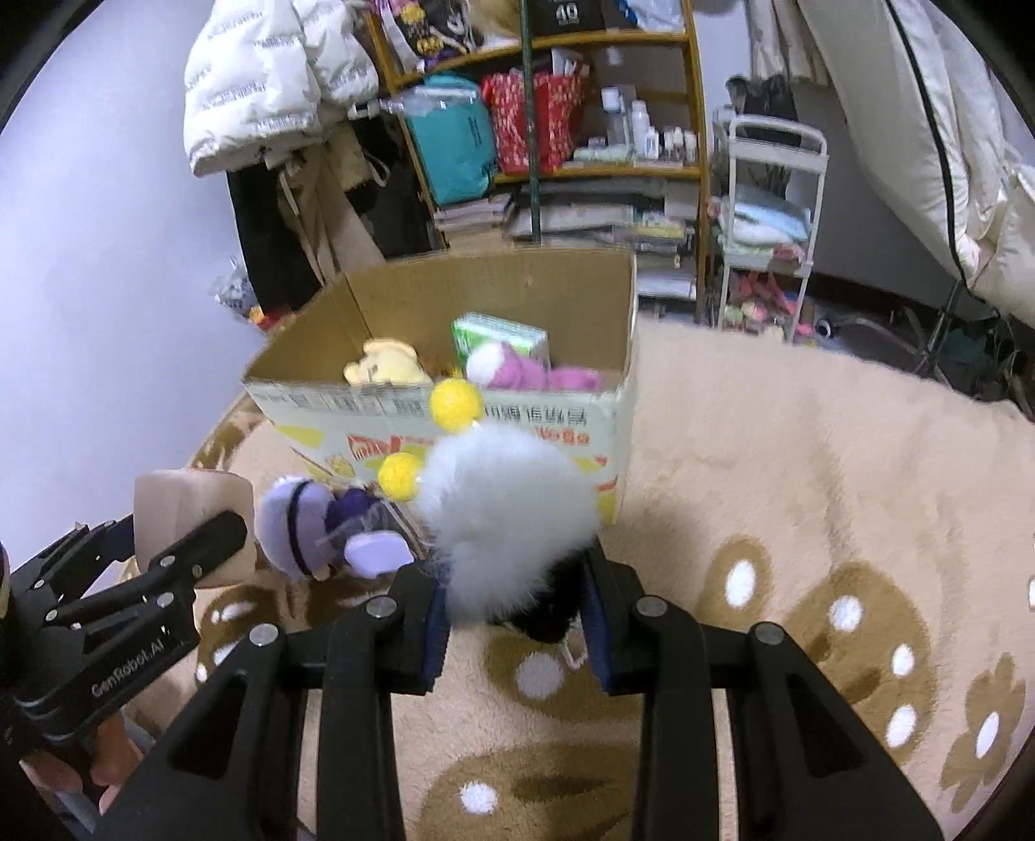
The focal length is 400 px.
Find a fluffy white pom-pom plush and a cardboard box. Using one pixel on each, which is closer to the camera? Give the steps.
Fluffy white pom-pom plush: pixel (504, 503), depth ≈ 8.7 cm
Cardboard box: pixel (576, 293), depth ≈ 27.5 cm
Compare the depths: 8.7 < 27.5
Closer to the camera: fluffy white pom-pom plush
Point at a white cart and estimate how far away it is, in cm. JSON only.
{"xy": [770, 152], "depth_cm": 45.8}
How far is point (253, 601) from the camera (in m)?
0.240
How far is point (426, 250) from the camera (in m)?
1.070
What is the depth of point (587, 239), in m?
0.906
